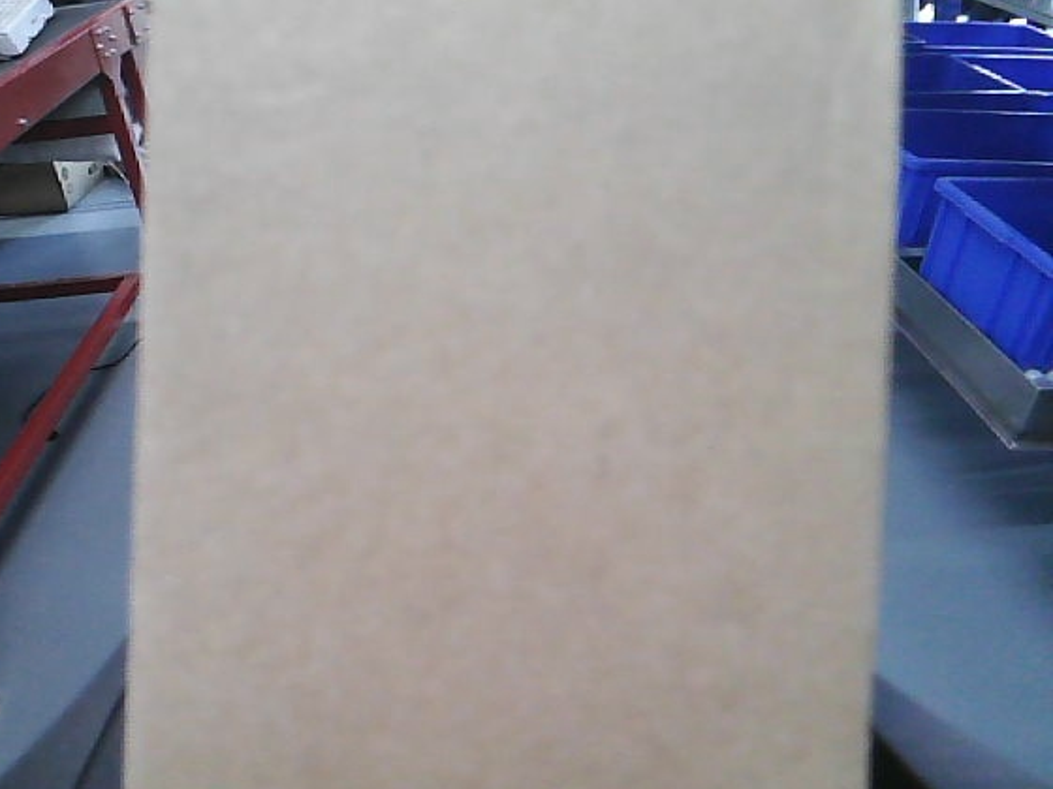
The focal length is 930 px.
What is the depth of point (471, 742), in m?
0.067
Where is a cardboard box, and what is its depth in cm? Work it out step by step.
Location: (506, 451)
Opposite edges: (135, 436), (883, 461)
Apparent size = sqrt((883 - 135)^2 + (461 - 436)^2) = 748 px
True size ≈ 5.4 cm
Distance from the camera = focal length * true size / apparent size = 930 * 5.4 / 748 = 6.7 cm
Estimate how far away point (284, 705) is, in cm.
6.8
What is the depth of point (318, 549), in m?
0.068
